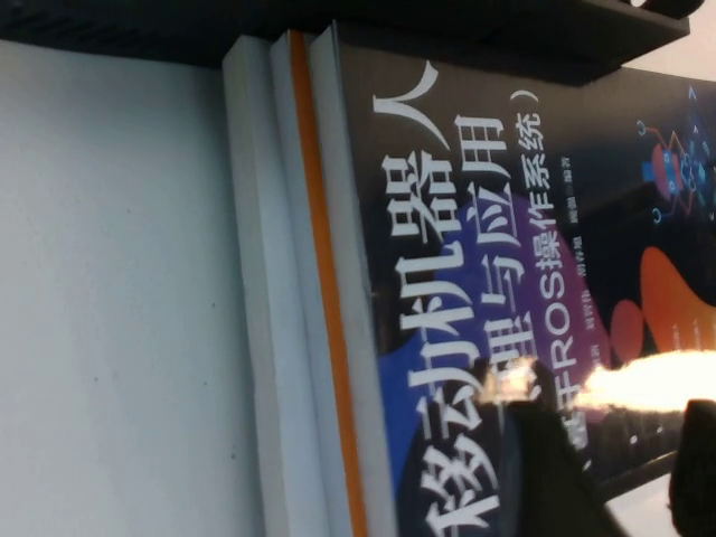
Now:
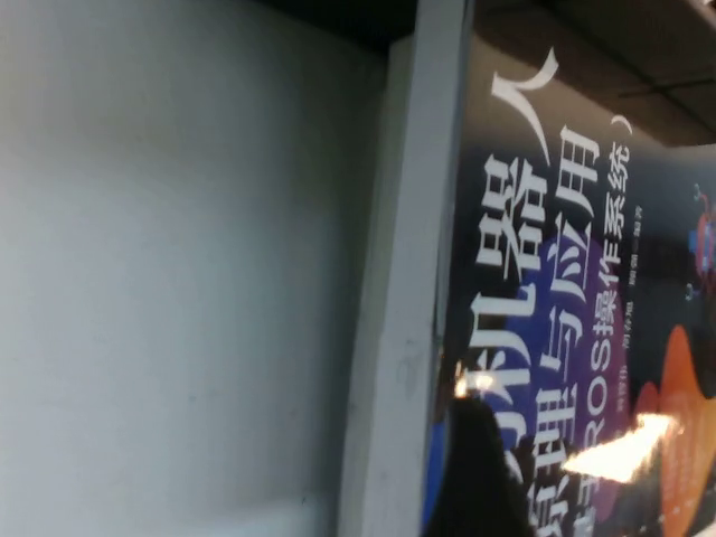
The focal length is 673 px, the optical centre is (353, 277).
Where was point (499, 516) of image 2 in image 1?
on the gripper
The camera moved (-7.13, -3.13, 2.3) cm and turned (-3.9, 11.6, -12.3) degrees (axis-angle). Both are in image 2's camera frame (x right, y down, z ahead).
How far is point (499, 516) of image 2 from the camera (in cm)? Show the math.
Same point in image 1: it moves with the camera, so can't triangulate
Depth: about 7.6 cm
